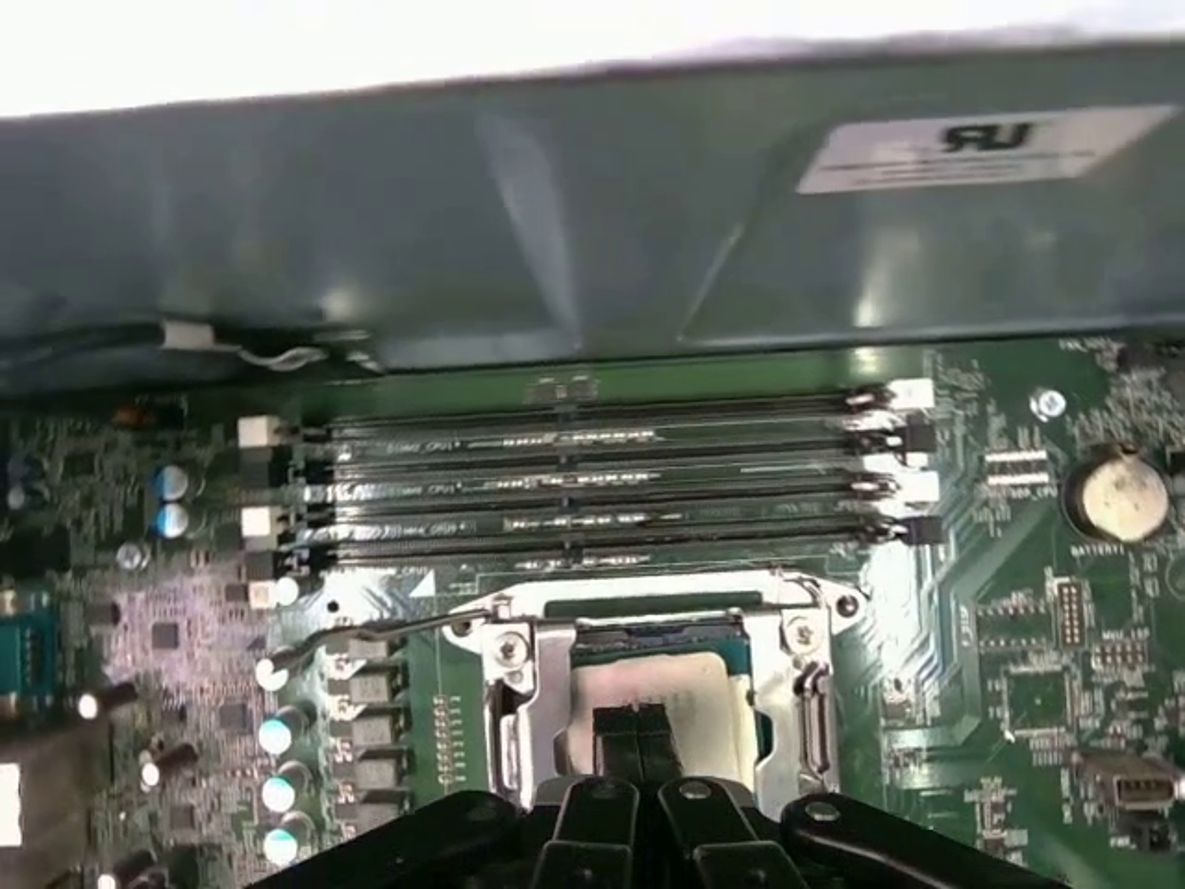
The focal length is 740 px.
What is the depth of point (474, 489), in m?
0.180
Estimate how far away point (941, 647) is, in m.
0.178
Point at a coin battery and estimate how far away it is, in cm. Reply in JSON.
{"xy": [1115, 497], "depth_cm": 17.2}
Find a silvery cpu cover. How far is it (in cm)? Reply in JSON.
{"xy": [515, 712], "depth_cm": 17.3}
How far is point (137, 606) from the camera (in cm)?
18.2
